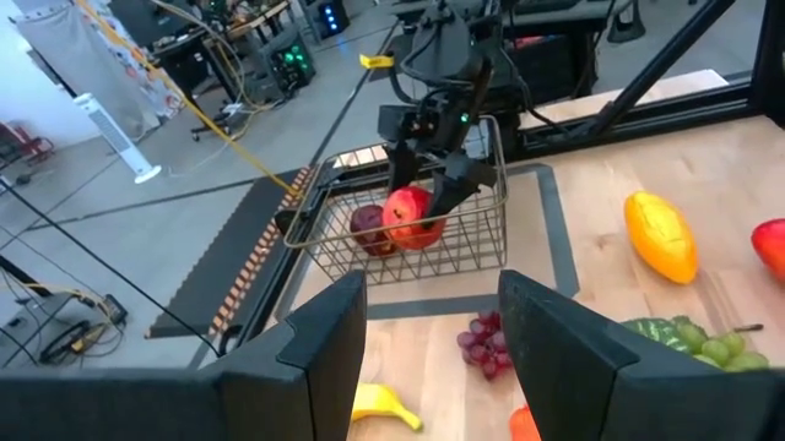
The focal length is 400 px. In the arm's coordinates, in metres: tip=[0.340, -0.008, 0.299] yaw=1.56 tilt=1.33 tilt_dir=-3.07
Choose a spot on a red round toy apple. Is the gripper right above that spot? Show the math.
Red round toy apple: at (767, 238)
Where the gripper would land: below the image
Offset right in the image: about 0.277 m
Offset up in the image: about 0.219 m
Image right, in the arm's axes = (cos(yaw), sin(yaw)) = (cos(1.56), sin(1.56)) = (0.011, 1.000)
Image up, in the arm's axes = (-sin(yaw), cos(yaw)) = (-1.000, 0.011)
Move = offset right * image right + offset up * image up = 0.277 * (0.011, 1.000) + 0.219 * (-1.000, 0.011) = (-0.216, 0.279) m
New position = tip + move = (0.340, -0.008) + (-0.216, 0.279) = (0.124, 0.271) m
Distance to move = sqrt((-0.216)^2 + 0.279^2) = 0.353 m
Lined up (within 0.02 m)? 0.353 >= 0.02, so no
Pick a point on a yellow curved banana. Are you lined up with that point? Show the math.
Yellow curved banana: at (377, 402)
Where the gripper would land: below the image
Offset right in the image: about -0.120 m
Offset up in the image: about 0.148 m
Image right, in the arm's axes = (cos(yaw), sin(yaw)) = (cos(1.56), sin(1.56)) = (0.011, 1.000)
Image up, in the arm's axes = (-sin(yaw), cos(yaw)) = (-1.000, 0.011)
Move = offset right * image right + offset up * image up = -0.120 * (0.011, 1.000) + 0.148 * (-1.000, 0.011) = (-0.149, -0.118) m
New position = tip + move = (0.340, -0.008) + (-0.149, -0.118) = (0.191, -0.126) m
Distance to move = sqrt((-0.149)^2 + (-0.118)^2) = 0.190 m
Lined up (within 0.02 m)? 0.190 >= 0.02, so no
